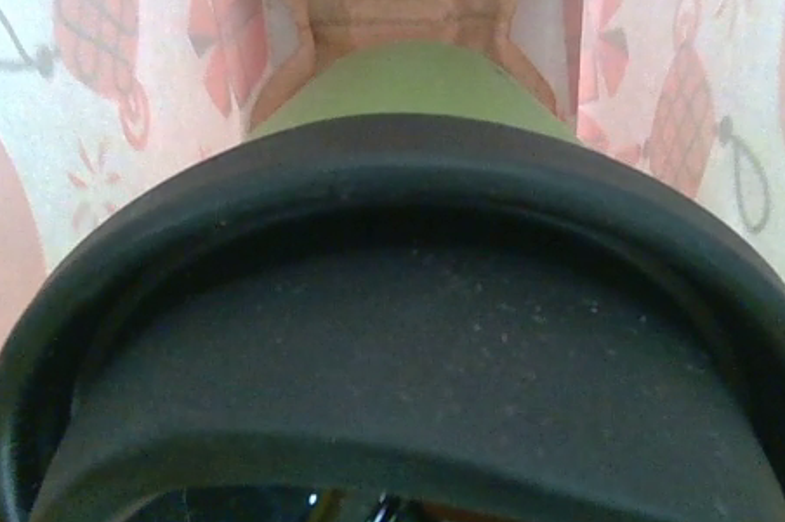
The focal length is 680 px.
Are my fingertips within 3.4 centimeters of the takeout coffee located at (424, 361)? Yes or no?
no

